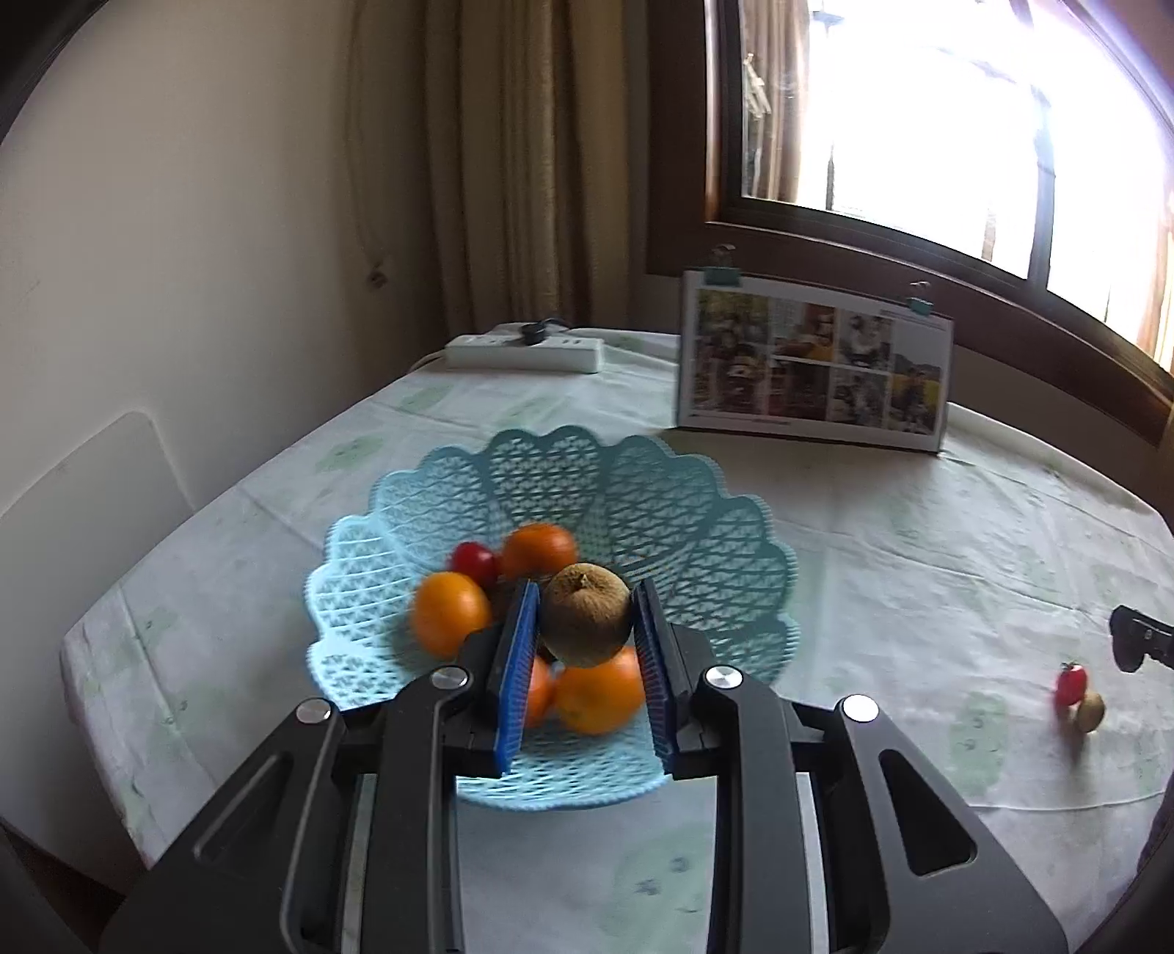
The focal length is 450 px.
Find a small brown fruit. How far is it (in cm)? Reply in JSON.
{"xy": [587, 613], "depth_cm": 11.2}
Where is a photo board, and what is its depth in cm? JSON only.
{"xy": [815, 370], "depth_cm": 36.1}
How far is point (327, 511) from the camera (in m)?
0.299
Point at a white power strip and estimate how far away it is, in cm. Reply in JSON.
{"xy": [525, 354], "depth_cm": 50.0}
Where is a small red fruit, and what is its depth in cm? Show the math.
Position in the image: (475, 561)
Opposite edges: (454, 550), (499, 577)
Apparent size = √((499 − 454)² + (577 − 550)²) = 52 px
Real size ≈ 2.8 cm
Depth = focal length × real size / apparent size = 450 × 2.8 / 52 = 24.2 cm
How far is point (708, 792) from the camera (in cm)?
14.8
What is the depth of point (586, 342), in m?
0.507
